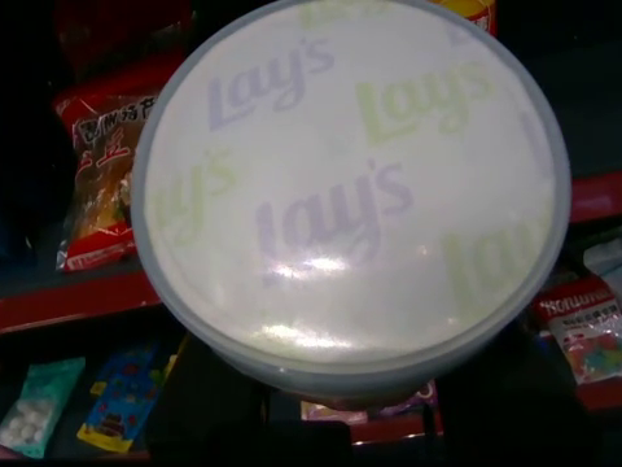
[INFO] point (169,66) distance from point (87,296) (cm): 30
[INFO] point (112,135) distance from point (621,99) (cm): 60
[INFO] point (568,299) distance from point (109,300) (cm): 71
[INFO] point (568,299) depth (cm): 71
